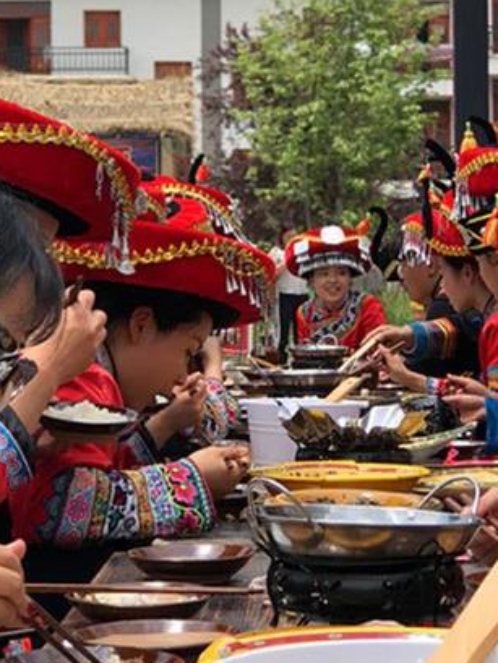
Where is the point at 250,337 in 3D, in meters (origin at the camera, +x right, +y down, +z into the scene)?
(0.01, 0.05, 13.33)

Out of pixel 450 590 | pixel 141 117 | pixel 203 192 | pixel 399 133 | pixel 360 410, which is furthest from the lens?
pixel 399 133

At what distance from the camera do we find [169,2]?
40.5 metres

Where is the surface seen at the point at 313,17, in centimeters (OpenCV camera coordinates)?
(119, -578, 3093)

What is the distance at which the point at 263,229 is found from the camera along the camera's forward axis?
31701mm

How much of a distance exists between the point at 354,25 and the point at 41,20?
12122 mm

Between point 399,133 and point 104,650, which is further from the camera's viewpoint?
point 399,133

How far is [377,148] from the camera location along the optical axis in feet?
101

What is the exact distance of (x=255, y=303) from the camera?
193 inches

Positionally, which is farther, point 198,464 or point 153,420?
point 153,420

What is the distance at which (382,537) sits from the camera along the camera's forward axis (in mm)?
1999

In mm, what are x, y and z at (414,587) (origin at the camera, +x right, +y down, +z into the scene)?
(197, 304, 2040)

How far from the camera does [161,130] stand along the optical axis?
20041 millimetres

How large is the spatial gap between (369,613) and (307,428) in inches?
73.0

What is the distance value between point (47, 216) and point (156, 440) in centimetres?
89

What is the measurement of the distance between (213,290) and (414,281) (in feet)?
21.6

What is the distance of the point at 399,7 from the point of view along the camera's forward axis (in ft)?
102

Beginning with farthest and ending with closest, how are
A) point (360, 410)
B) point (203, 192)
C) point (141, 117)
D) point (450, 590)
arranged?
point (141, 117) → point (203, 192) → point (360, 410) → point (450, 590)

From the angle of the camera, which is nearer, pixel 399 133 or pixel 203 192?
pixel 203 192

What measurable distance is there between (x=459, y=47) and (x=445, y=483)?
20.4 feet

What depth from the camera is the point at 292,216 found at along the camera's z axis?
31.3m

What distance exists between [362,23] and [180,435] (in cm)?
2642

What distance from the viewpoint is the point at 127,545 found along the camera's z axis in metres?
3.60
